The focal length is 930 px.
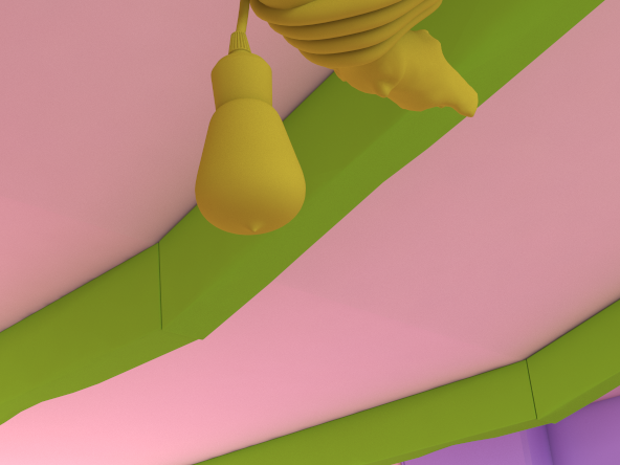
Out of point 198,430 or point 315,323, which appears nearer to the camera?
point 315,323

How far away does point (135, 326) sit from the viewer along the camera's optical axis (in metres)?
2.64

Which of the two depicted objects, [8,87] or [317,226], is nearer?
[8,87]

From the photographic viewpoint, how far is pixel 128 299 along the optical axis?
271 centimetres

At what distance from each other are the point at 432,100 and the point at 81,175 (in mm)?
1460

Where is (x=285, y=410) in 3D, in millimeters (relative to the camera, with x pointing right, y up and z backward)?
(-120, -864, -4471)

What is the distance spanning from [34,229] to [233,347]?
1211 millimetres

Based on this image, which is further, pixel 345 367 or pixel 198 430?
pixel 198 430

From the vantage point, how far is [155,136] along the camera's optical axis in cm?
235

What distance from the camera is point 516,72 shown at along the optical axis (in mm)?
2129

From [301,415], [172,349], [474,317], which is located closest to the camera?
[172,349]

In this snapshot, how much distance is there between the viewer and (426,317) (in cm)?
351

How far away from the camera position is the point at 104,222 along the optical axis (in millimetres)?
2551

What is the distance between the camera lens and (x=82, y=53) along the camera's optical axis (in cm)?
208

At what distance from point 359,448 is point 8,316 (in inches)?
82.5

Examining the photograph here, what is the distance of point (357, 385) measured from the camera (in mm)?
4203

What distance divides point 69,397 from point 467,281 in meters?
1.80

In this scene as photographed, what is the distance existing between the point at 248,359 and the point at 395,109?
1806mm

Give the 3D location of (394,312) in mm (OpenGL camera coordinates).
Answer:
(310, -295, -3409)

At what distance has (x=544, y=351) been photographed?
13.1ft

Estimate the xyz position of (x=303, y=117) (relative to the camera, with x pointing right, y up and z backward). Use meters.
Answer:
(-0.02, 0.29, -2.38)

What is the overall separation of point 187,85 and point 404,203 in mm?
901

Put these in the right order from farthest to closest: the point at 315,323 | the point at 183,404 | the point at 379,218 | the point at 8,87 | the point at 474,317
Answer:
1. the point at 183,404
2. the point at 474,317
3. the point at 315,323
4. the point at 379,218
5. the point at 8,87
